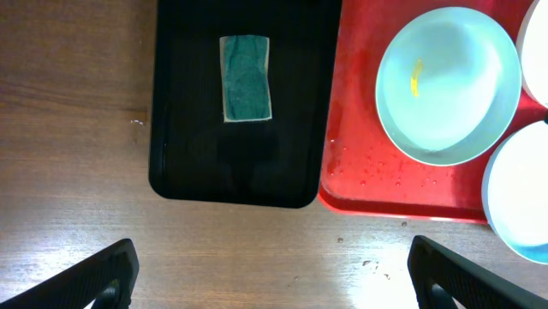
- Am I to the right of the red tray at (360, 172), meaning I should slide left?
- Nope
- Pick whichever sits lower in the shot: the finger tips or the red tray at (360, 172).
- The finger tips
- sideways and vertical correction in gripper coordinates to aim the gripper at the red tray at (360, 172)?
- 4.3 inches to the right and 4.1 inches down
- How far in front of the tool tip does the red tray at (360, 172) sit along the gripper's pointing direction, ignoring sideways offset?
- 9.5 inches
